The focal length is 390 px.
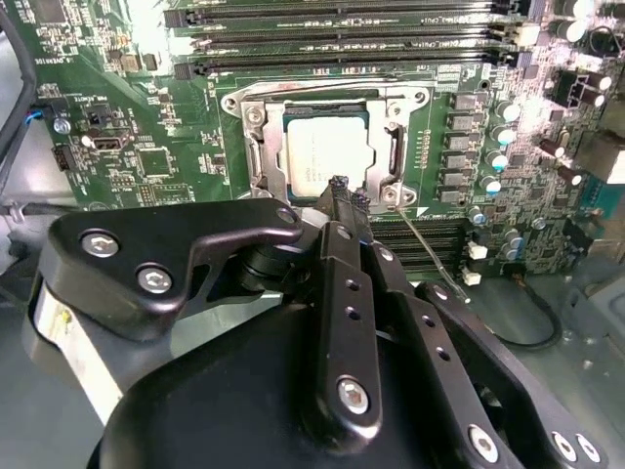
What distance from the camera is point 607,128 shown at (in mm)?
194

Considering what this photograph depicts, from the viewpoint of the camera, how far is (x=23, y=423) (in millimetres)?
180

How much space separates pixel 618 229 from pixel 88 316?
10.02 inches

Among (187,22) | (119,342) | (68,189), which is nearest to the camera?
(119,342)

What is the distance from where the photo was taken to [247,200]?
10.9 cm

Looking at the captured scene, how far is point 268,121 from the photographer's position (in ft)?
0.625

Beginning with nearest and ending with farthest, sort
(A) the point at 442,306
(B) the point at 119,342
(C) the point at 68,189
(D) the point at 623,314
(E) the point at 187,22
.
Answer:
1. (B) the point at 119,342
2. (A) the point at 442,306
3. (E) the point at 187,22
4. (D) the point at 623,314
5. (C) the point at 68,189

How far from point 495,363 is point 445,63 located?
0.471 ft

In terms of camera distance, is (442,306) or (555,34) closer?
(442,306)

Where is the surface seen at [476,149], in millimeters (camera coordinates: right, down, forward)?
(89, -45, 207)

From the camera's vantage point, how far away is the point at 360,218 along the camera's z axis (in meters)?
0.141

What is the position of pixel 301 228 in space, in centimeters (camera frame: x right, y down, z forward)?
(-0.3, -0.1, 11.3)

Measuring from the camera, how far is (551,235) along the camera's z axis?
9.41 inches

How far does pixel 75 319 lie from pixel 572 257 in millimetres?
270

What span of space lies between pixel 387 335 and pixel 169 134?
0.160 m

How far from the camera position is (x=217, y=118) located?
0.196m

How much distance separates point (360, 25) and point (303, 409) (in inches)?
6.52

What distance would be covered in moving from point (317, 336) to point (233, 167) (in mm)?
153

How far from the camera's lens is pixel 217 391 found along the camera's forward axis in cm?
6.0

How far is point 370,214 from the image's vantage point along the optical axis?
0.229m

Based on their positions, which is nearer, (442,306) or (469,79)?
(442,306)

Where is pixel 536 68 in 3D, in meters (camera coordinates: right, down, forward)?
(0.109, -0.079, 0.185)

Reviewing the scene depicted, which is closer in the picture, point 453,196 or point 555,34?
point 555,34
